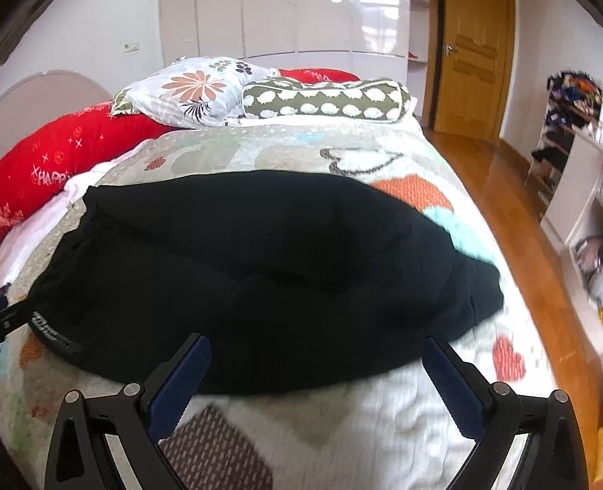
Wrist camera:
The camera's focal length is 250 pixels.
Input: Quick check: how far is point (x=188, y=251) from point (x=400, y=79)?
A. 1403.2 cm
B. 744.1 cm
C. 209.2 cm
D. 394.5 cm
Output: C
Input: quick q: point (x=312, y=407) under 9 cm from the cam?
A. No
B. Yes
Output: A
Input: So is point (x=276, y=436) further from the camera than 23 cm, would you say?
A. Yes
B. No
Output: B
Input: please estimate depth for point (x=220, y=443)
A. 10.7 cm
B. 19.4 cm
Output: A
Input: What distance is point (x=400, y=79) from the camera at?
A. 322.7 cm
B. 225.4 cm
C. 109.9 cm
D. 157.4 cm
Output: D
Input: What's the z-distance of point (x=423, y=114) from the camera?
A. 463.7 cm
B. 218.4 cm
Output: B
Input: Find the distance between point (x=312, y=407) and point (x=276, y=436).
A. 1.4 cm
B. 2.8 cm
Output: B
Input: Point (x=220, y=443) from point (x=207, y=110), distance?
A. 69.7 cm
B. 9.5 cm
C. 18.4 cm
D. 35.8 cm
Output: A
